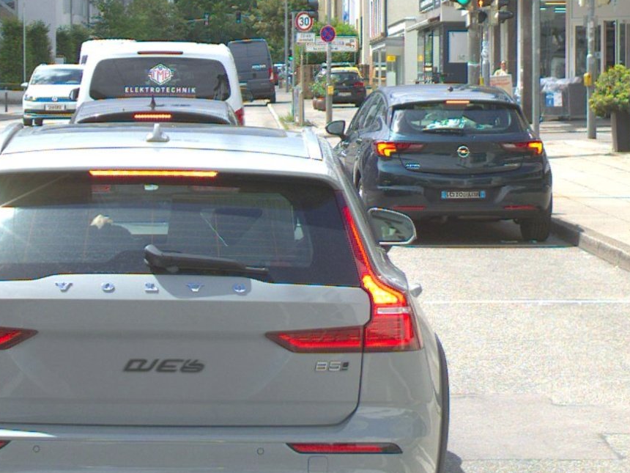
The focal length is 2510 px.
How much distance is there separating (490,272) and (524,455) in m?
9.42

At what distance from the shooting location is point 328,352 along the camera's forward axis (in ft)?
23.9

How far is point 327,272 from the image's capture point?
23.9ft

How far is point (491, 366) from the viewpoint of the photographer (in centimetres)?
1457

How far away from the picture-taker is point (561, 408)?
1288 centimetres

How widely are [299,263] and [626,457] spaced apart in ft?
9.35

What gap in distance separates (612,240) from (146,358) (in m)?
15.3

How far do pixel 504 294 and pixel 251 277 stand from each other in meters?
10.0

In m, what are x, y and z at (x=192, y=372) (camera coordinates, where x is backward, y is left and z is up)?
(-7.23, 0.35, -0.39)

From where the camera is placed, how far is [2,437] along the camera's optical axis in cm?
722

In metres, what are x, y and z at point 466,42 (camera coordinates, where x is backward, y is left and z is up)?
(-71.67, -4.33, 5.48)

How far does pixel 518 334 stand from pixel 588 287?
11.1 feet

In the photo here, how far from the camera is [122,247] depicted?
9.26 metres

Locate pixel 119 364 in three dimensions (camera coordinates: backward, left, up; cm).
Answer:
(-725, 56, -37)

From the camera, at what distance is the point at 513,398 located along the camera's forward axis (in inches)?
520

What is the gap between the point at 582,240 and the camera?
23.8 meters

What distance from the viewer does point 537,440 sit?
11.7m

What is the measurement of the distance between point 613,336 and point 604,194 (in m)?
12.6
